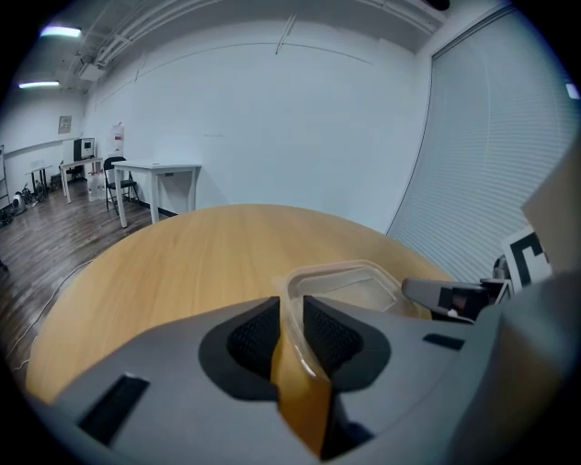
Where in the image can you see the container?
(351,282)

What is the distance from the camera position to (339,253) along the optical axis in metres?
0.305

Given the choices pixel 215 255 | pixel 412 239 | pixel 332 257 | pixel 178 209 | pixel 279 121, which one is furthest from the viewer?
pixel 178 209

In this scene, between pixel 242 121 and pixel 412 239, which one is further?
pixel 242 121

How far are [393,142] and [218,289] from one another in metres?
1.541

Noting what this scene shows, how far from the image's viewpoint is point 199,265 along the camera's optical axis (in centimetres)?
16.9

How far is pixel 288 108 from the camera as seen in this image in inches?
37.00

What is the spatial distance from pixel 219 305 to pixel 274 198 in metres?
1.209

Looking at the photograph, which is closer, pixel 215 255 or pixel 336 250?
pixel 215 255

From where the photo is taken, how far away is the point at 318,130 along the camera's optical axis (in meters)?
0.995

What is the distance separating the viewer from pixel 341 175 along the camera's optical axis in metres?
1.116

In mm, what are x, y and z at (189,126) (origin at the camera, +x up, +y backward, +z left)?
(1102, -1037, 1049)

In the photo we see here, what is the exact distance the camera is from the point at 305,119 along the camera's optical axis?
0.967 metres

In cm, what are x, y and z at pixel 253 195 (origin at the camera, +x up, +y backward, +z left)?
(35.7, -127.8, 35.7)

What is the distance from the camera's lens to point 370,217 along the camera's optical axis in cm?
121.4

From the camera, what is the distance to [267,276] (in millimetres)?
190

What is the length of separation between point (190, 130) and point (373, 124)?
1763 mm

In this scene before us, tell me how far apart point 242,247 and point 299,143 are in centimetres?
114.4

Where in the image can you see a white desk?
[158, 171]
